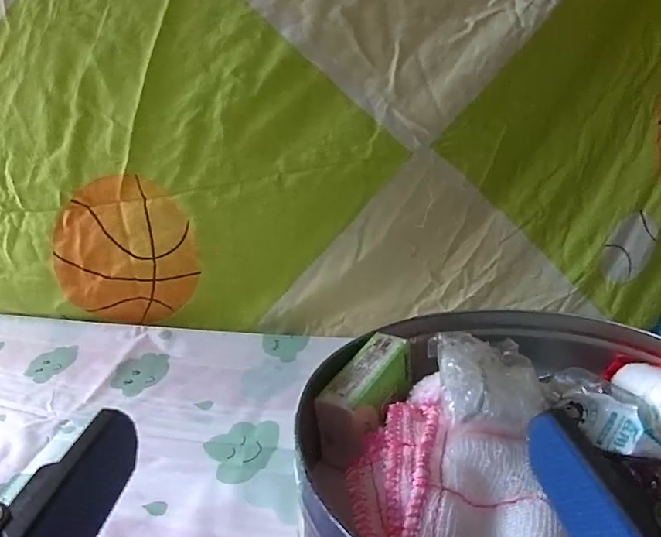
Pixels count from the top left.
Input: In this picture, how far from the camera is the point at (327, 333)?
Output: Roughly 16.9 inches from the viewpoint.
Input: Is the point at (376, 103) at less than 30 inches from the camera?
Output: Yes
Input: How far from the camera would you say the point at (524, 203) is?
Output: I'd say 15.2 inches.
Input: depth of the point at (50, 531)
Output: Estimated at 2.5 inches.
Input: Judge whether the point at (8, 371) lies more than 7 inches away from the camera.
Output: Yes
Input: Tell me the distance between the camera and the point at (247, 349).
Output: I'd say 15.8 inches.
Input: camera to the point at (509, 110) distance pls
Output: 13.8 inches or so.
